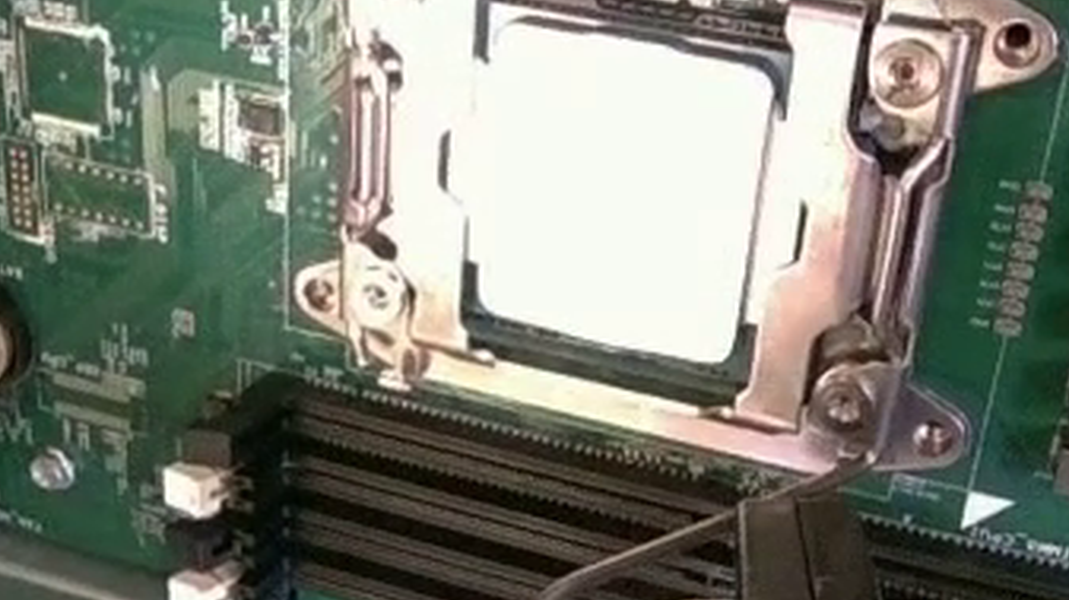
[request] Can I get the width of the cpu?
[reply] Around 43 millimetres across.
